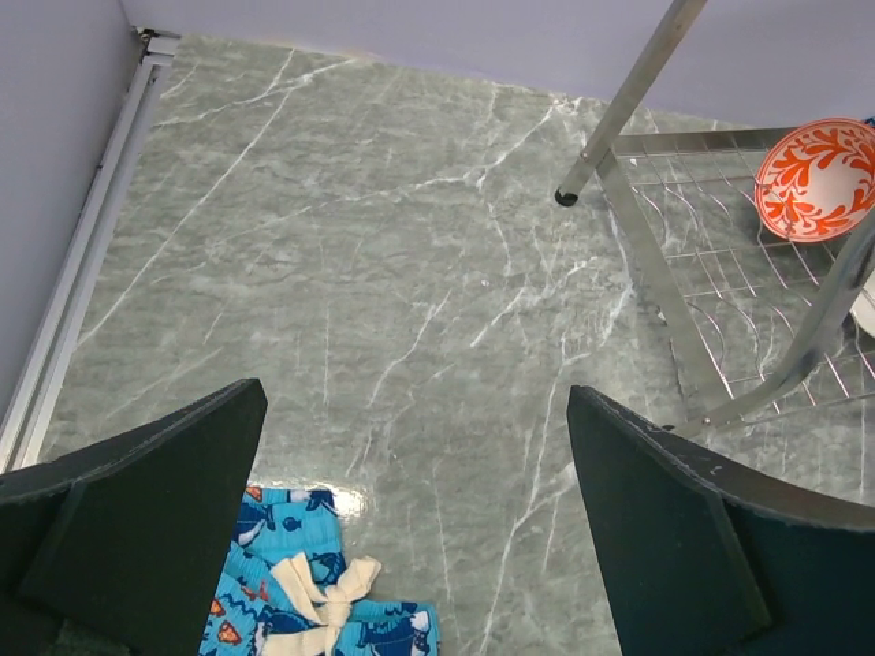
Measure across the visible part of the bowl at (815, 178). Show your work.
True size ≈ 11.5 cm
Edges: (814, 122), (814, 241)
Size in the image = 241 - 122 = 119 px
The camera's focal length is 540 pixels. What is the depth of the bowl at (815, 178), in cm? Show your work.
Distance from the camera = focal length · true size / size in the image = 540 · 11.5 / 119 = 52.2 cm
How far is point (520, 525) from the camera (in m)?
0.404
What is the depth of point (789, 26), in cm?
55.6
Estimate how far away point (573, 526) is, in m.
0.411
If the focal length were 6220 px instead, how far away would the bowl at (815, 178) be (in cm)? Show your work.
Distance from the camera = focal length · true size / size in the image = 6220 · 11.5 / 119 = 601.1 cm
